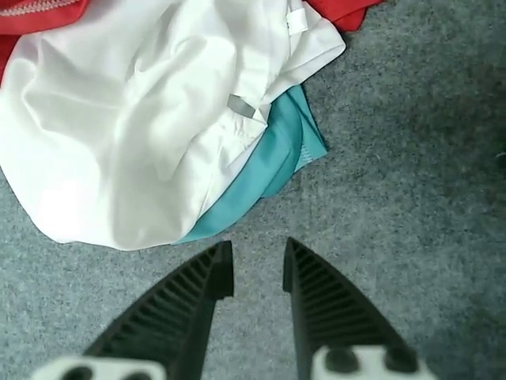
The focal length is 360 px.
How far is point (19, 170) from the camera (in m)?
0.199
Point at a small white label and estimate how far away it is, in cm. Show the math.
Position in the image: (296, 19)
Endpoints: (287, 23), (307, 19)
Span in the image = sqrt((307 - 287)^2 + (23 - 19)^2) = 20 px
Physical span ≈ 1.3 cm
Depth = focal length * physical span / span in the image = 360 * 1.3 / 20 = 23.4 cm
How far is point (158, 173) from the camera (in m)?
0.231
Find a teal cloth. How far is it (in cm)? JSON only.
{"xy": [290, 142], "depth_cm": 24.6}
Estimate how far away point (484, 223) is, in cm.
23.7
